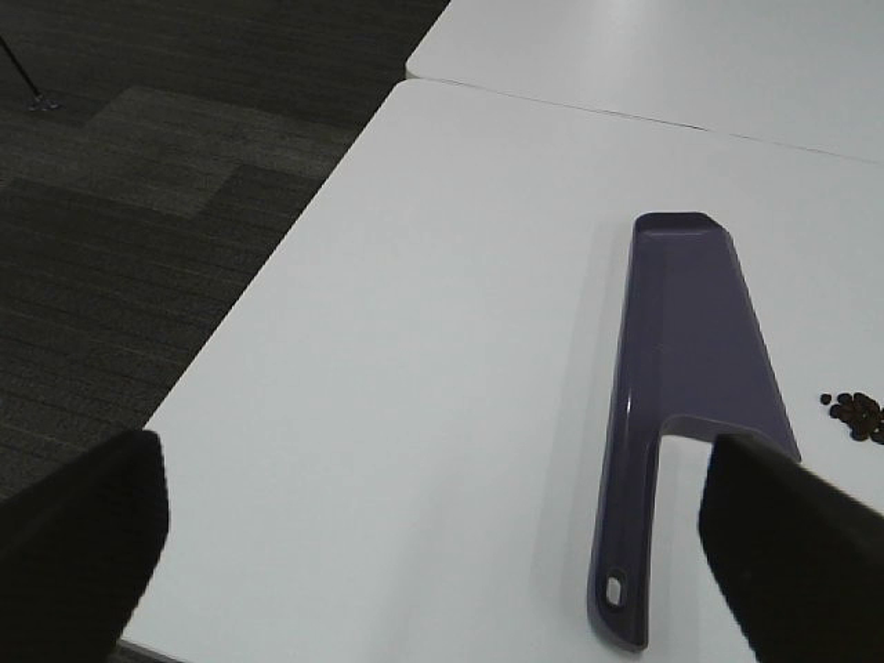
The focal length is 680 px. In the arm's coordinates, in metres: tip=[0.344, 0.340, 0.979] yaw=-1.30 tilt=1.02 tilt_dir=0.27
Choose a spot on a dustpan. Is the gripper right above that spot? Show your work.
Dustpan: at (684, 375)
Where the gripper would land: below the image
Gap right in the image ≈ 0.167 m
Gap up in the image ≈ 0.188 m
Image right, in the arm's axes = (cos(yaw), sin(yaw)) = (cos(-1.30), sin(-1.30)) = (0.267, -0.964)
Image up, in the arm's axes = (-sin(yaw), cos(yaw)) = (0.964, 0.267)
Move = gap right · image right + gap up · image up = 0.167 · (0.267, -0.964) + 0.188 · (0.964, 0.267) = (0.226, -0.111) m
New position = tip + move = (0.344, 0.340) + (0.226, -0.111) = (0.570, 0.229) m
Distance to move = √(0.226² + (-0.111)²) = 0.252 m
Lined up (within 0.02 m)? 0.252 ≥ 0.02, so no
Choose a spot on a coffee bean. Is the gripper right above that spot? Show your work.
Coffee bean: at (857, 412)
Where the gripper would land: below the image
Gap right in the image ≈ 0.272 m
Gap up in the image ≈ 0.164 m
Image right, in the arm's axes = (cos(yaw), sin(yaw)) = (cos(-1.30), sin(-1.30)) = (0.267, -0.964)
Image up, in the arm's axes = (-sin(yaw), cos(yaw)) = (0.964, 0.267)
Move = gap right · image right + gap up · image up = 0.272 · (0.267, -0.964) + 0.164 · (0.964, 0.267) = (0.231, -0.218) m
New position = tip + move = (0.344, 0.340) + (0.231, -0.218) = (0.575, 0.122) m
Distance to move = √(0.231² + (-0.218)²) = 0.318 m
Lined up (within 0.02 m)? 0.318 ≥ 0.02, so no
